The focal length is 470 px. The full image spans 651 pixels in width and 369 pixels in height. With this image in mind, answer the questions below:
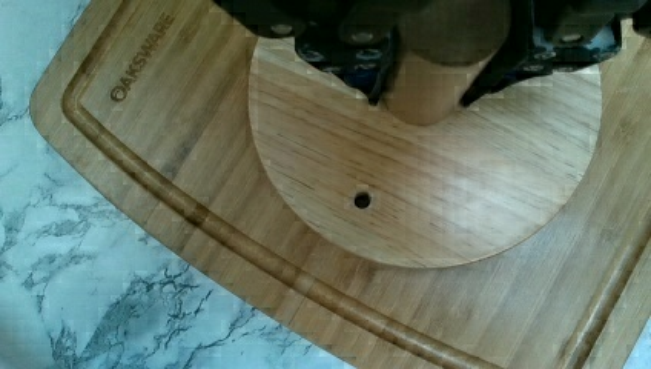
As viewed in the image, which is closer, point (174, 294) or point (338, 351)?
point (338, 351)

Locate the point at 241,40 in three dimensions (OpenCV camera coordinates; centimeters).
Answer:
(-4.4, -6.7, 22.8)

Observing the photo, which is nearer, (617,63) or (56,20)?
(617,63)

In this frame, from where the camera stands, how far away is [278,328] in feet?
0.74

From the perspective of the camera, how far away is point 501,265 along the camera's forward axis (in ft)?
0.68

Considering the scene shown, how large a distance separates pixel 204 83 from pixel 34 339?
6.06 inches

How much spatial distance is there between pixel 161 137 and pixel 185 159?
0.02 metres

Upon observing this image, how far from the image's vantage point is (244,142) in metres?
0.22

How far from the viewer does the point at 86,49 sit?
0.23 metres

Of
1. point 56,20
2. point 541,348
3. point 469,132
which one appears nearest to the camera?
point 469,132

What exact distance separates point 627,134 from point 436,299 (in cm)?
11.2

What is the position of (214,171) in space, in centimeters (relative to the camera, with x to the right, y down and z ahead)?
(-5.5, -0.4, 22.1)

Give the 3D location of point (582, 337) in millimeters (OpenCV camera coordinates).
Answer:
(106, 67, 201)

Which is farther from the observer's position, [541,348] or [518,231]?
[541,348]

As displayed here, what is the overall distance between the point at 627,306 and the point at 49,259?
27.2 centimetres

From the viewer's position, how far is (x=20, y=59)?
0.26 meters

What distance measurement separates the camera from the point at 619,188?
20.8 cm

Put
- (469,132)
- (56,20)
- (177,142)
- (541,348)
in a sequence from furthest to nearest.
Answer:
(56,20) > (177,142) > (541,348) > (469,132)

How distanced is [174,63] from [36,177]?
98 millimetres

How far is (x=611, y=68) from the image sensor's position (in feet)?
0.70

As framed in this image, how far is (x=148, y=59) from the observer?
0.758 feet

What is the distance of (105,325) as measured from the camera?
23.5cm

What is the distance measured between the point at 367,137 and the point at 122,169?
124mm
